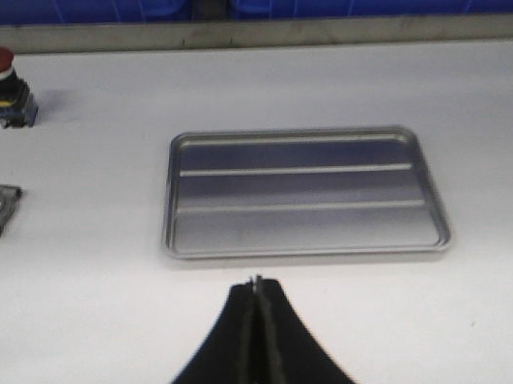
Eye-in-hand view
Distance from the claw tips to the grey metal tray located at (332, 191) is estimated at 32 cm.
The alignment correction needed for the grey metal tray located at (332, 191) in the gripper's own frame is 7 cm right and 8 cm down.
